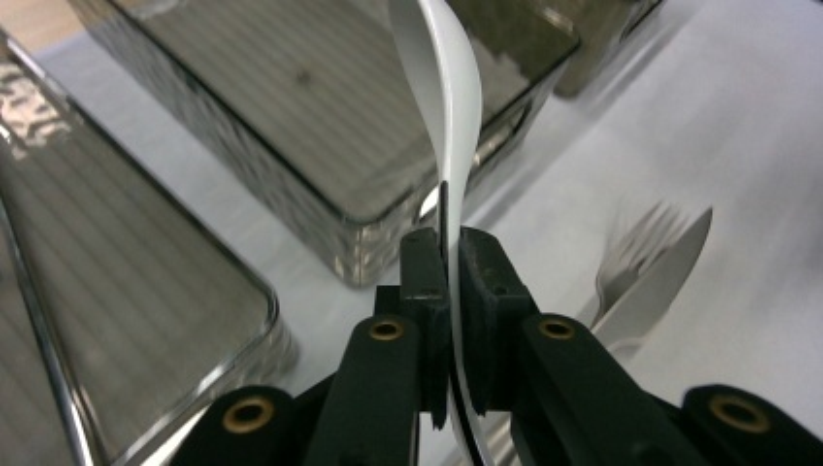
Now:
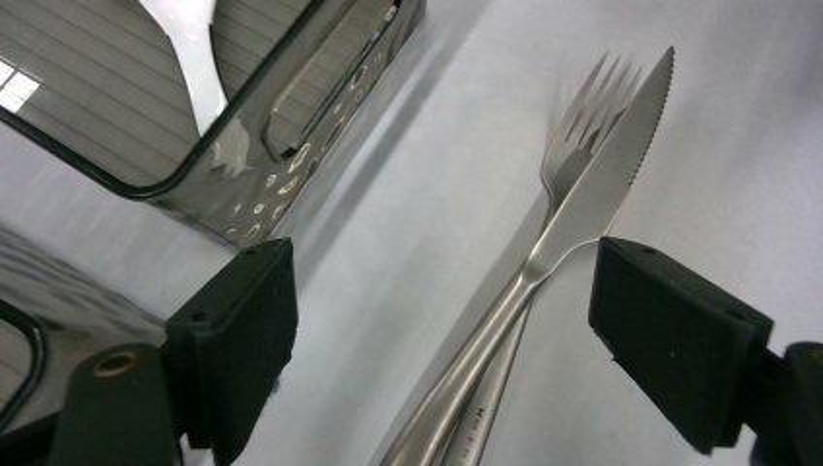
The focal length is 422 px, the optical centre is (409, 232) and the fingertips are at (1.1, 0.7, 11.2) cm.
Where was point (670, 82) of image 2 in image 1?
[707, 233]
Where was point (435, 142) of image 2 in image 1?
[517, 237]
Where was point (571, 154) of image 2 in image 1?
[622, 271]
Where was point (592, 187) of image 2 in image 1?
[638, 300]
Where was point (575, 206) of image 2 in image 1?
[623, 311]
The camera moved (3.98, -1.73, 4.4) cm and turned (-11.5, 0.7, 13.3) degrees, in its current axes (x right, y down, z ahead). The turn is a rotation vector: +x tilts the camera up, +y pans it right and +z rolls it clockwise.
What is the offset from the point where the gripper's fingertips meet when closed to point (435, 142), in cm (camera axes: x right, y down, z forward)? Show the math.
Same point in image 1: (517, 237)
Lens distortion: small
With the camera's turn undone = (517, 237) rotated by (11.5, -0.7, -13.3) degrees = (502, 127)
Disparity in x = 502 - 435 = 67 px
Pixels from centre = 502 - 409 = 93 px
Depth = (focal length * move right - pixels from centre * move ahead) / disparity = (422 * 3.98 - 93 * 4.4) / 67 = (1679.56 - 409.2) / 67 = 1270.36 / 67 = 19.0 cm
Right of the camera = (x - centre x) * depth / focal length = (435 - 409) * 19.0 / 422 = 1.2 cm
Down from the camera = (y - centre y) * depth / focal length = (142 - 232) * 19.0 / 422 = -4.1 cm
From the fingertips = (right, down, depth) - fingertips = (1.2, -4.1, 19.0) - (1.1, 0.7, 11.2) = (0.1, -4.8, 7.8) cm
Between the fingers? no
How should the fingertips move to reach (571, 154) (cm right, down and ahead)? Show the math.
Same point in image 1: (622, 271)
Lens distortion: small
With the camera's turn undone = (622, 271) rotated by (11.5, -0.7, -13.3) degrees = (612, 137)
Disparity in x = 612 - 571 = 41 px
Pixels from centre = 612 - 409 = 203 px
Depth = (focal length * move right - pixels from centre * move ahead) / disparity = (422 * 3.98 - 203 * 4.4) / 41 = (1679.56 - 893.2) / 41 = 786.36 / 41 = 19.2 cm
Right of the camera = (x - centre x) * depth / focal length = (571 - 409) * 19.2 / 422 = 7.4 cm
Down from the camera = (y - centre y) * depth / focal length = (154 - 232) * 19.2 / 422 = -3.5 cm
From the fingertips = (right, down, depth) - fingertips = (7.4, -3.5, 19.2) - (1.1, 0.7, 11.2) = (6.3, -4.2, 8.0) cm
Between the fingers? no
